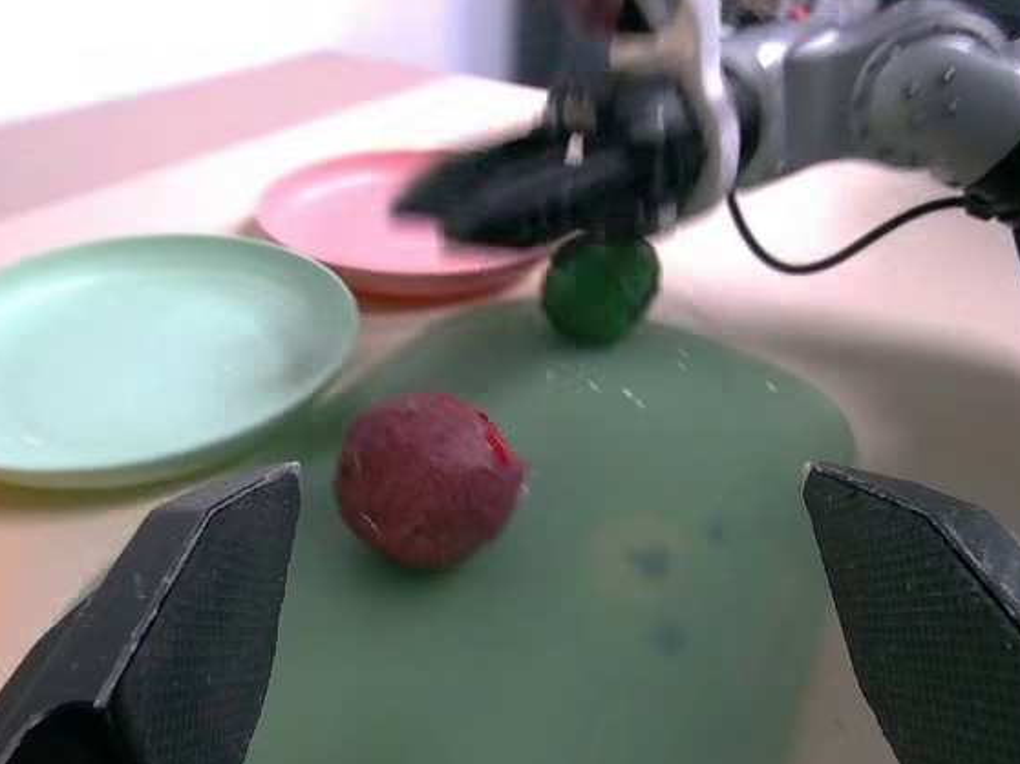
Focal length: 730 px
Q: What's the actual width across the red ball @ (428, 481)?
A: 5.7cm.
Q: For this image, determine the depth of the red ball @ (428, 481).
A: 21.5cm.
